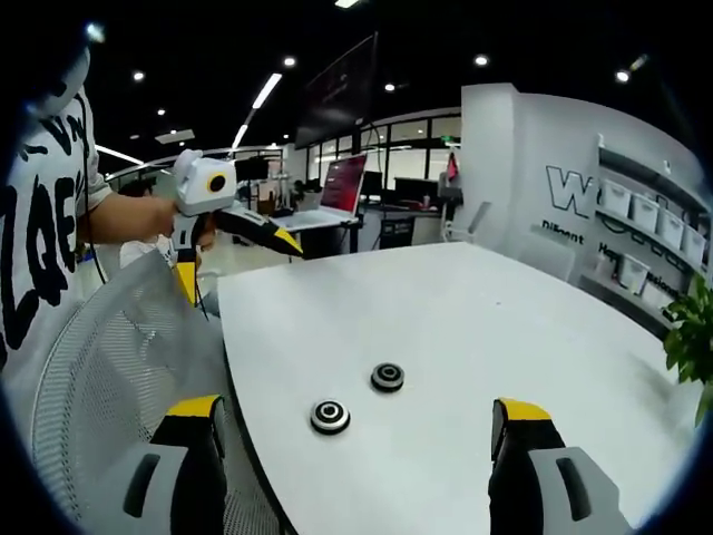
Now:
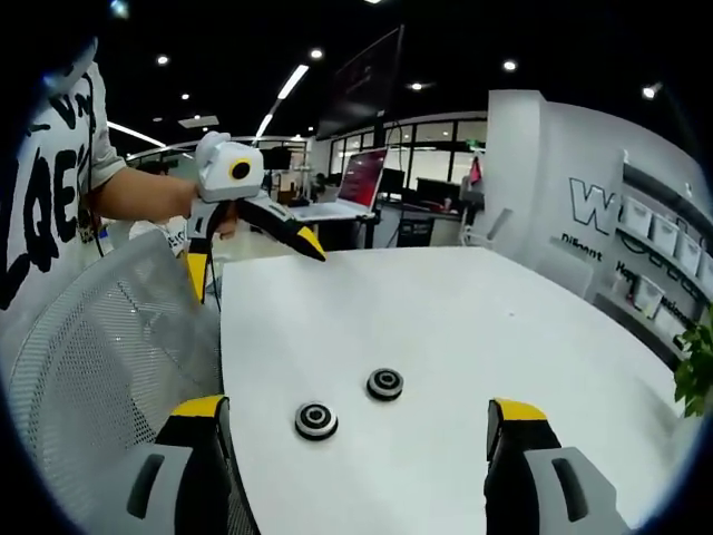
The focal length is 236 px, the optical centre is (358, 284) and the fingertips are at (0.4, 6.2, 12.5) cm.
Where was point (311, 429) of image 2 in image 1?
[326, 424]
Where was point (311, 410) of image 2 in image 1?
[325, 407]
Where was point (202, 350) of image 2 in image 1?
[203, 363]
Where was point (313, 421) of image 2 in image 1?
[328, 417]
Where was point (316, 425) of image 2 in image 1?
[331, 420]
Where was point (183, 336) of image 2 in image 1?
[182, 352]
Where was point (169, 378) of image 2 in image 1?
[172, 393]
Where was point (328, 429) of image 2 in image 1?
[341, 423]
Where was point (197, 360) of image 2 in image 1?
[199, 373]
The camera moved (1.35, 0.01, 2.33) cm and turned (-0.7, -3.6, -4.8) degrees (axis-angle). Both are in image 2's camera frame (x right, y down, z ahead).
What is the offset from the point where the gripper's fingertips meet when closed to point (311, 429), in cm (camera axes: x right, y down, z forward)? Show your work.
Same point in image 1: (326, 424)
Lens distortion: large, but it mostly cancels out here
Without the rotation = (326, 424) rotated by (0.7, 3.6, 4.8) degrees = (330, 417)
Parallax in x = 330 - 311 = 19 px
Pixels from centre = 330 - 358 = -28 px
Depth = (focal length * move right - pixels from centre * move ahead) / parallax = (236 * 1.35 - (-28) * 2.33) / 19 = (318.6 - (-65.24)) / 19 = 383.84 / 19 = 20.2 cm
Right of the camera ≈ -4.8 cm
Down from the camera ≈ 14.6 cm
From the fingertips = (right, down, depth) - fingertips = (-4.8, 14.6, 20.2) - (0.4, 6.2, 12.5) = (-5.2, 8.4, 7.7) cm
If I closed now, would that point be between the fingertips? no
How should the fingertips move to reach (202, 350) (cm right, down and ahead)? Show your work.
Same point in image 1: (203, 363)
Lens distortion: too large to triangulate
Depth by eye ≈ 26.0 cm
Right of the camera ≈ -21.2 cm
Down from the camera ≈ 8.9 cm
From the fingertips = (right, down, depth) - fingertips = (-21.2, 8.9, 26.0) - (0.4, 6.2, 12.5) = (-21.6, 2.7, 13.5) cm
If I closed now, would that point be between the fingertips? no
